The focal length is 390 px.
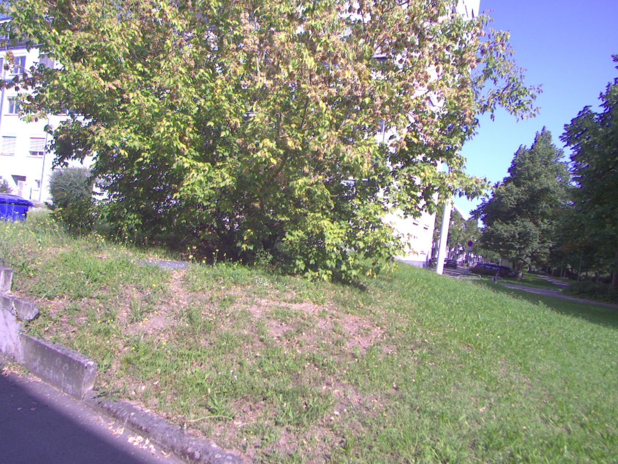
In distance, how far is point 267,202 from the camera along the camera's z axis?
581cm

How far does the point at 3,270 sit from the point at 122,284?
3.71 ft

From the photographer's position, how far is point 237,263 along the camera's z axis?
613cm

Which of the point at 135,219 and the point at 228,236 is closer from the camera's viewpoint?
the point at 135,219

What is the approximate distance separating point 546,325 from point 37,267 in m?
7.86

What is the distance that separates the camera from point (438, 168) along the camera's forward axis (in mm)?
7750

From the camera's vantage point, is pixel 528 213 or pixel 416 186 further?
pixel 528 213

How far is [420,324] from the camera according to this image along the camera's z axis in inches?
206

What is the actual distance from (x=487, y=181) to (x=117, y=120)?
229 inches

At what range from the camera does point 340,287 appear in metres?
6.13

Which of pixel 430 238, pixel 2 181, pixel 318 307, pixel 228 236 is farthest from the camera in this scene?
pixel 2 181

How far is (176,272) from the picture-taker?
522cm

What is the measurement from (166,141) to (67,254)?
1.99 metres

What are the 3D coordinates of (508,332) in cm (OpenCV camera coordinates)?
(288, 141, 570)

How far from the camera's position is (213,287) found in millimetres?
4890

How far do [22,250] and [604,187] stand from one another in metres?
21.5

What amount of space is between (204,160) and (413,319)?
14.6 ft

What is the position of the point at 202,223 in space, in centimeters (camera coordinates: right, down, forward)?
(-168, -13, 607)

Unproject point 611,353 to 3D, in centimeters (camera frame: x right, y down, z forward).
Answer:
(456, 177, 599)

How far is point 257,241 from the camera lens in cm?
635

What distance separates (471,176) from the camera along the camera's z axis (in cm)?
667

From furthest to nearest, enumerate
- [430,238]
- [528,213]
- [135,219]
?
1. [528,213]
2. [430,238]
3. [135,219]

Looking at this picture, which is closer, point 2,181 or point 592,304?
point 592,304
